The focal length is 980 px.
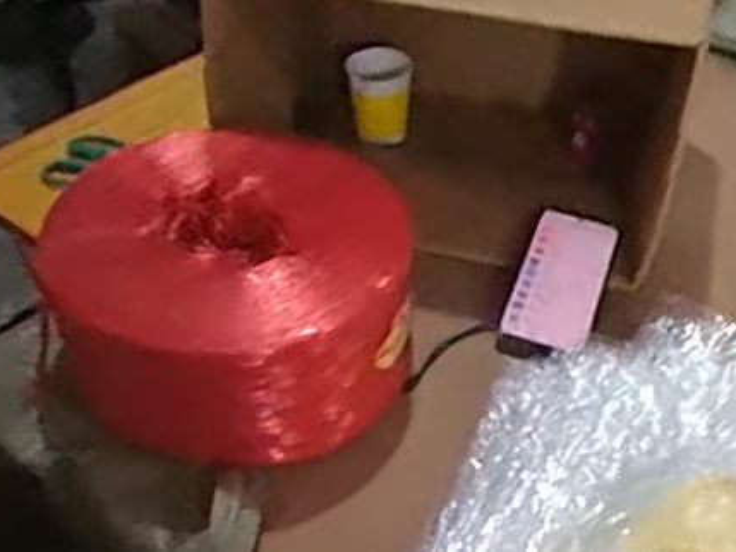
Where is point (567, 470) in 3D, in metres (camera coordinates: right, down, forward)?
(0.136, 0.133, 0.664)

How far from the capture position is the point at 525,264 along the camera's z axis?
2.818 ft

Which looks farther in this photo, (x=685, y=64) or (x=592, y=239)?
(x=592, y=239)

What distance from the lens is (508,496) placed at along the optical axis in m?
0.673

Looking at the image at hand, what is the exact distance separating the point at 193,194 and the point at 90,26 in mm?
1627

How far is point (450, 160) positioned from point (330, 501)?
0.512 m

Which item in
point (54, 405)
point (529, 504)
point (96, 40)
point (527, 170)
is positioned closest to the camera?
point (529, 504)

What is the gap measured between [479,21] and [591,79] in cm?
12.8

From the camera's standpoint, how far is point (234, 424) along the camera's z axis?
0.693 metres

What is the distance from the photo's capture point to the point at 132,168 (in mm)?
818

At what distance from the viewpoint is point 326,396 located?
0.693 meters

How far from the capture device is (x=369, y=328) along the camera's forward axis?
2.251 feet

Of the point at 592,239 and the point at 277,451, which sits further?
the point at 592,239

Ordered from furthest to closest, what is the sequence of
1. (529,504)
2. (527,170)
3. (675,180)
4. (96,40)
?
1. (96,40)
2. (527,170)
3. (675,180)
4. (529,504)

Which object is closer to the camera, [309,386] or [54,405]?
[309,386]

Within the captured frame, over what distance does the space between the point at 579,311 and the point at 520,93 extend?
301 millimetres

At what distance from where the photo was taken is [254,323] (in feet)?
2.148

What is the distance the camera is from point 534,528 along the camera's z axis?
63.6 cm

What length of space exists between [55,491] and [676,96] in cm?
56.6

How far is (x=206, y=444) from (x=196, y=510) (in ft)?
0.153

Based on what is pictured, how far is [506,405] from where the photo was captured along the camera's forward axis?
747 millimetres

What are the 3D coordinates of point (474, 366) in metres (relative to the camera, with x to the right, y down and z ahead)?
(0.088, 0.075, 0.810)

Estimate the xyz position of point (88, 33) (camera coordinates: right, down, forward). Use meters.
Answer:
(-0.643, -0.559, 2.297)
